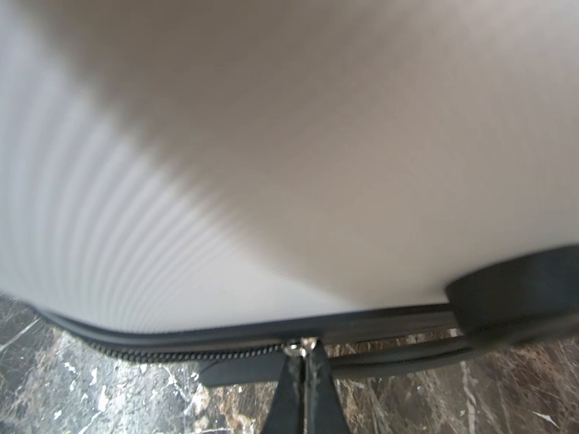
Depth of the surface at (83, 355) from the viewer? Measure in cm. 17.8 cm.
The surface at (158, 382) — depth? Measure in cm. 17.1 cm.
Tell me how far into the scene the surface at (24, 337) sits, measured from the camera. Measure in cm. 18.2 cm.
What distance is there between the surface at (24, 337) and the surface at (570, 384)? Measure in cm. 41.4 cm.
